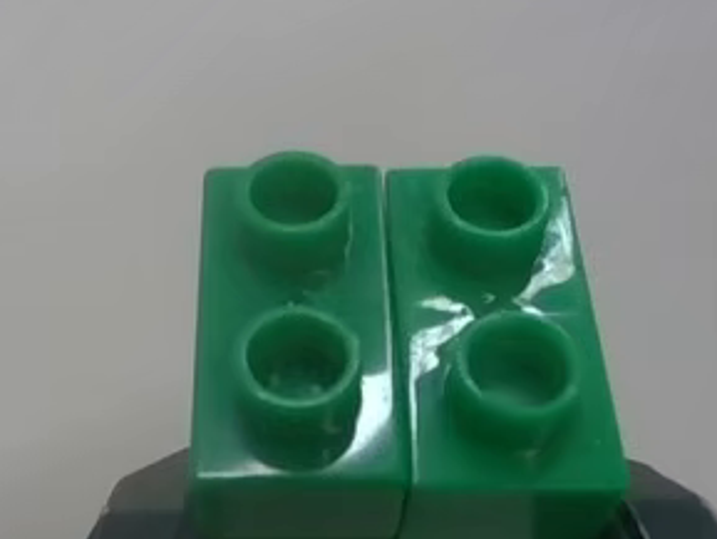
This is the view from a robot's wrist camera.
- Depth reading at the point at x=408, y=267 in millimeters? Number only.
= 87
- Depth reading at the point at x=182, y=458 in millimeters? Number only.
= 87
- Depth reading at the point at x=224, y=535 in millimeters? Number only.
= 80
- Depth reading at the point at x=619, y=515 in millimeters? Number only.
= 78
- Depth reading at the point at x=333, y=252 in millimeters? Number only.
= 85
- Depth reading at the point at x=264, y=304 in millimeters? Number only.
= 83
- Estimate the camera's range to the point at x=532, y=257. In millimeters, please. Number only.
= 85
